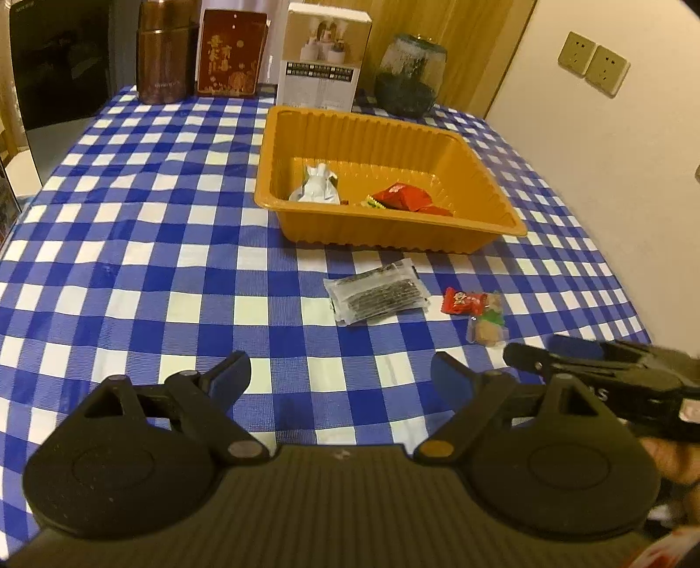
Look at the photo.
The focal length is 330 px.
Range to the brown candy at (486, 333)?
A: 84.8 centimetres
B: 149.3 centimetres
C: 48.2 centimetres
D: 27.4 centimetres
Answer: D
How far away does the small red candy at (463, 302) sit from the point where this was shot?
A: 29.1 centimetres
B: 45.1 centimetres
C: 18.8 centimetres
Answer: A
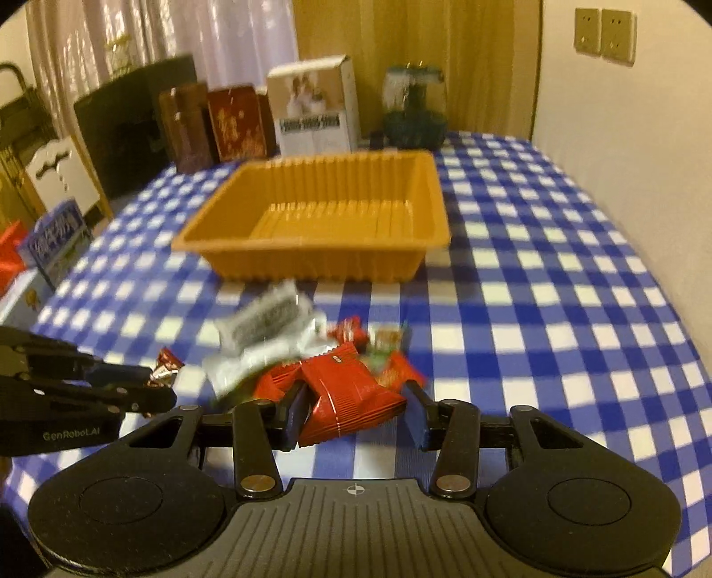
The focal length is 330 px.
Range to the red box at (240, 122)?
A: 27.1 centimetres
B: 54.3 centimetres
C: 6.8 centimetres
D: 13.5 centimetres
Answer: B
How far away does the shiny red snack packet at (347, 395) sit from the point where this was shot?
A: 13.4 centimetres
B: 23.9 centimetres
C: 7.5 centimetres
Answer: A
